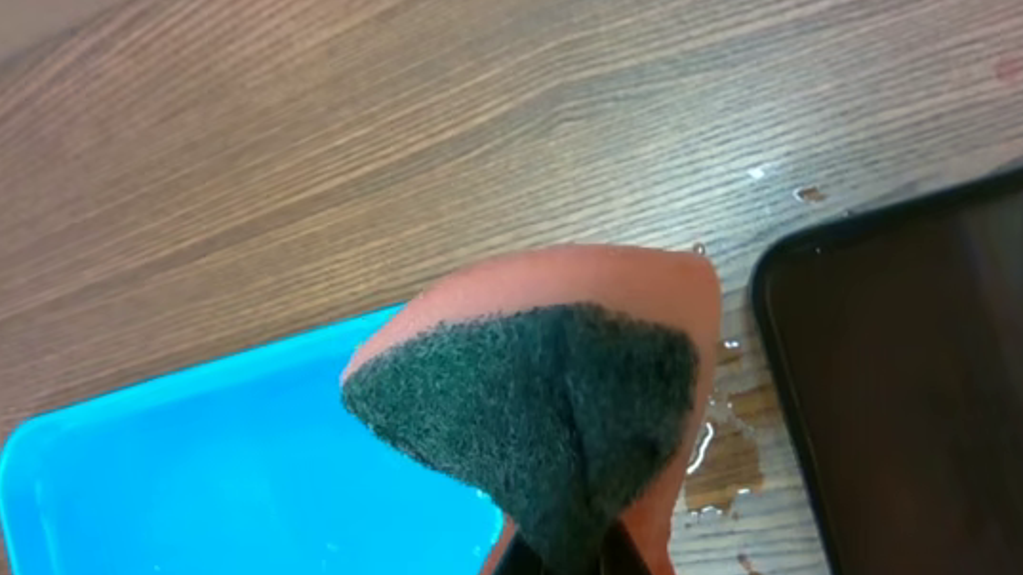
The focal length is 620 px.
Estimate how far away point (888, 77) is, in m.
0.284
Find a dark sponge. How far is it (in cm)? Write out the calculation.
Location: (530, 400)
Opposite edges: (456, 324), (649, 479)
Span in pixels = √((649 − 456)² + (479 − 324)²) = 248 px
True span ≈ 3.4 cm
Depth = focal length × true span ÷ span in pixels = 620 × 3.4 ÷ 248 = 8.5 cm
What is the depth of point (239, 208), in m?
0.371
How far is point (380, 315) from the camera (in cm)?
34.1
